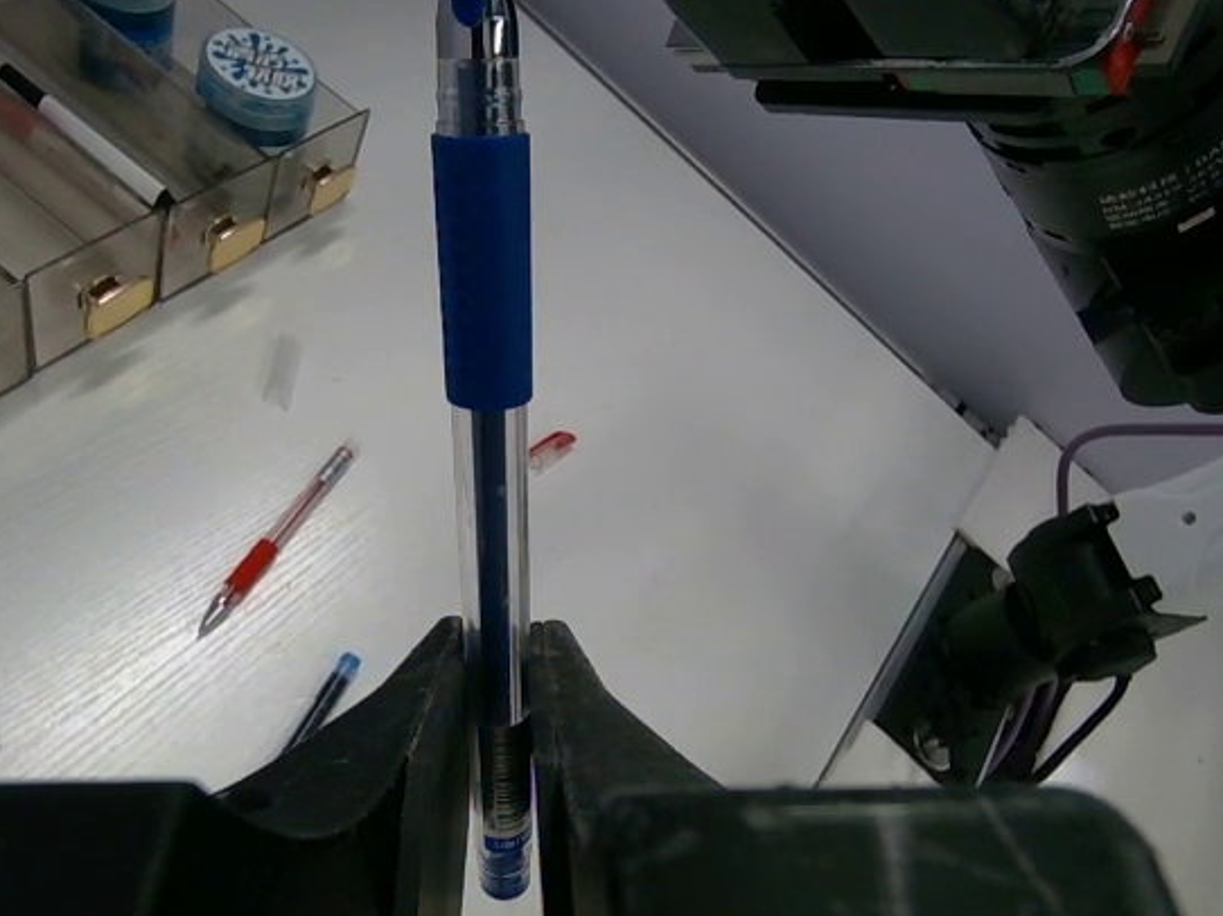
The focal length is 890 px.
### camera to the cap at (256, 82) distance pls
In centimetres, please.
48.3 cm

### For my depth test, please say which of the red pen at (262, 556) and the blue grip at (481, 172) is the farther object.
the red pen

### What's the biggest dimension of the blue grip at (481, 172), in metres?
0.028 m

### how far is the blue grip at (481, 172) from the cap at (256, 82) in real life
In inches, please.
18.6 in

